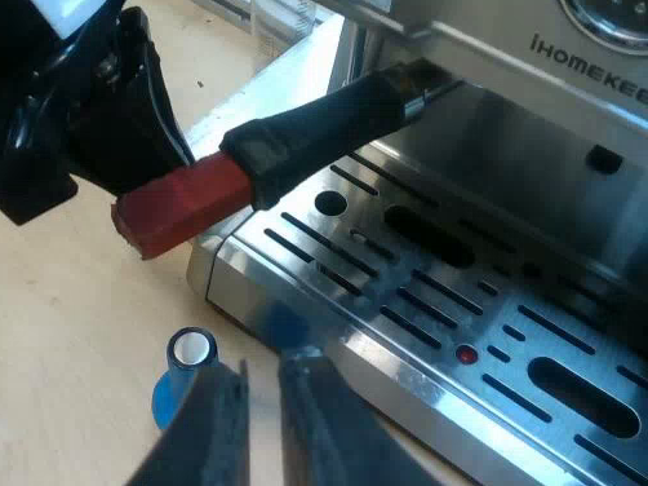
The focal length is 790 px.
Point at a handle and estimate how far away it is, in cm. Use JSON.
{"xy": [325, 132], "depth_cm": 29.1}
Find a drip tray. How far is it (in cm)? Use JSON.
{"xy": [440, 287], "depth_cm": 42.3}
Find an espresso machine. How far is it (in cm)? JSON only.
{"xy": [545, 54], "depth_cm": 24.4}
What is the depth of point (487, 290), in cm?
42.5
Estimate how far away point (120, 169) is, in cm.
28.6
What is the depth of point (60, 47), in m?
0.238
